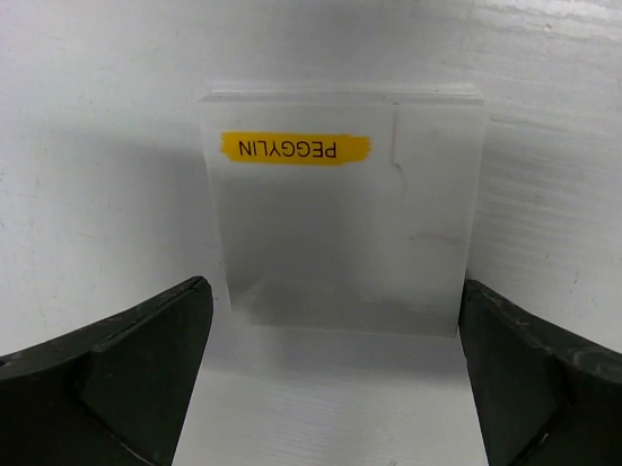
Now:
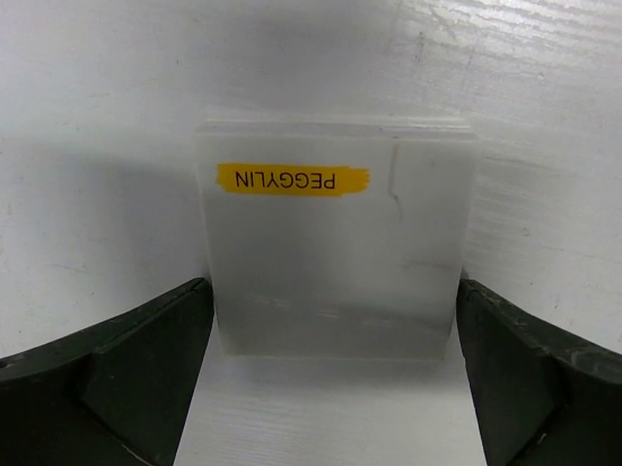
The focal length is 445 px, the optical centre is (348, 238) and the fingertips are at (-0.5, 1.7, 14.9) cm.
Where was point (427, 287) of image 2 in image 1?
[433, 260]
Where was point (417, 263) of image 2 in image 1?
[422, 235]
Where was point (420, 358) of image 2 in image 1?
[429, 330]
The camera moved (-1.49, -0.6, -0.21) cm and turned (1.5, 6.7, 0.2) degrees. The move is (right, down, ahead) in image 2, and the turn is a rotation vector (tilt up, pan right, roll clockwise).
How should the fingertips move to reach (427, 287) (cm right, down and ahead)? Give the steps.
Match in image 1: (433, 260)
Lens distortion: small
Corrected for the turn = (433, 260) rotated by (-1.5, -6.7, -0.2) degrees = (380, 271)
Disparity in x = 380 - 427 = -47 px
Pixels from centre = 380 - 348 = 32 px
Depth = (focal length * move right - pixels from centre * move ahead) / disparity = (445 * (-1.49) - 32 * (-0.21)) / (-47) = (-663.05 - (-6.72)) / (-47) = -656.33 / (-47) = 14.0 cm
Right of the camera = (x - centre x) * depth / focal length = (427 - 348) * 14.0 / 445 = 2.5 cm
Down from the camera = (y - centre y) * depth / focal length = (287 - 238) * 14.0 / 445 = 1.5 cm
From the fingertips = (right, down, depth) - fingertips = (2.5, 1.5, 14.0) - (-0.5, 1.7, 14.9) = (3.0, -0.2, -0.9) cm
Between the fingers? maybe
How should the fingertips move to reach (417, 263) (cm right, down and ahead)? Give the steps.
Match in image 1: (422, 235)
Lens distortion: small
Corrected for the turn = (422, 235) rotated by (-1.5, -6.7, -0.2) degrees = (369, 246)
Disparity in x = 369 - 417 = -48 px
Pixels from centre = 369 - 348 = 21 px
Depth = (focal length * move right - pixels from centre * move ahead) / disparity = (445 * (-1.49) - 21 * (-0.21)) / (-48) = (-663.05 - (-4.41)) / (-48) = -658.64 / (-48) = 13.7 cm
Right of the camera = (x - centre x) * depth / focal length = (417 - 348) * 13.7 / 445 = 2.1 cm
Down from the camera = (y - centre y) * depth / focal length = (263 - 238) * 13.7 / 445 = 0.8 cm
From the fingertips = (right, down, depth) - fingertips = (2.1, 0.8, 13.7) - (-0.5, 1.7, 14.9) = (2.6, -0.9, -1.2) cm
Between the fingers? maybe
